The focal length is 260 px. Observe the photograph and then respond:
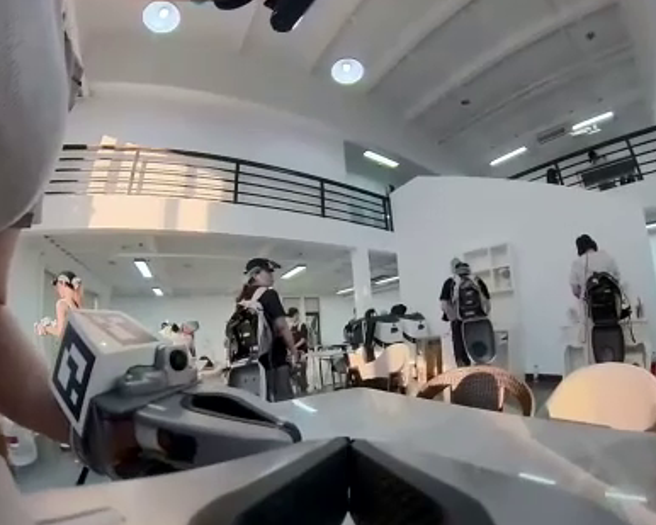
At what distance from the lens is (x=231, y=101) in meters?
4.321

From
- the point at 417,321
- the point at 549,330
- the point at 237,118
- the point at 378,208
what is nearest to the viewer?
the point at 549,330

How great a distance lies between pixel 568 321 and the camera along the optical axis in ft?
7.097

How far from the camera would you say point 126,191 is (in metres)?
3.168

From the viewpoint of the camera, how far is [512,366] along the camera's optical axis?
94.63 inches

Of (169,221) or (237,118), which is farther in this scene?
(237,118)

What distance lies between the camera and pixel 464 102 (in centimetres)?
529.6

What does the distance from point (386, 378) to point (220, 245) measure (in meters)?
3.702

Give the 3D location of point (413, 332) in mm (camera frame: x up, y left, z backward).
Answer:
(-1048, -1320, -3692)

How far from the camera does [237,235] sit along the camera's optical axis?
11.818 feet

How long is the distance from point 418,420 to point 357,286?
4.073 metres

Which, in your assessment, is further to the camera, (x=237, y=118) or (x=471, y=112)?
(x=471, y=112)

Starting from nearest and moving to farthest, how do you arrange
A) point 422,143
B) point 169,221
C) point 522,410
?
point 522,410, point 169,221, point 422,143

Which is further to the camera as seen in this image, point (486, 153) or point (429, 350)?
point (486, 153)

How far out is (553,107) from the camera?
460.6cm

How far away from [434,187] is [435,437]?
4.425 m

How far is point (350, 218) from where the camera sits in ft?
16.482

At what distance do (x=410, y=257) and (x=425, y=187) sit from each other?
126.3 centimetres

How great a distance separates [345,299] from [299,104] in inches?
229.55

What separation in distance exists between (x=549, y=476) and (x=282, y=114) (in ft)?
18.480

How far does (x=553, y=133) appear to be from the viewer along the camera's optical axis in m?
5.107

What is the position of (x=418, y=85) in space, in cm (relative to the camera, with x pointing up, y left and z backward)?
(409.8, -193.3, -525.3)

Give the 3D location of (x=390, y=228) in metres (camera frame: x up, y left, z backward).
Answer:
(0.706, -1.235, -5.134)
